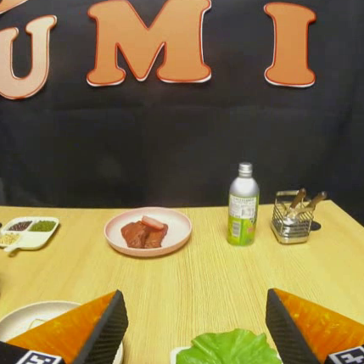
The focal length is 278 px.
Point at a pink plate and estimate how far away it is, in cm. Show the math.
Position in the image: (116, 233)
Endpoints: (104, 232), (191, 232)
Apparent size = 191 − 104 = 87 px
True size ≈ 20.7 cm
Distance from the camera = focal length × true size ÷ apparent size = 278 × 20.7 ÷ 87 = 66.1 cm
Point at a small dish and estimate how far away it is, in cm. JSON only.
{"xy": [30, 232], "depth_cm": 58.9}
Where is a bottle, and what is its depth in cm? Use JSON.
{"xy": [244, 205], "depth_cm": 55.3}
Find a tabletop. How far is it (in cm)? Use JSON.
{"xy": [189, 280], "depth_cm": 48.3}
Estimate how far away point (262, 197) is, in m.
0.877
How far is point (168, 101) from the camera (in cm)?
78.6
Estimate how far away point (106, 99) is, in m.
0.793
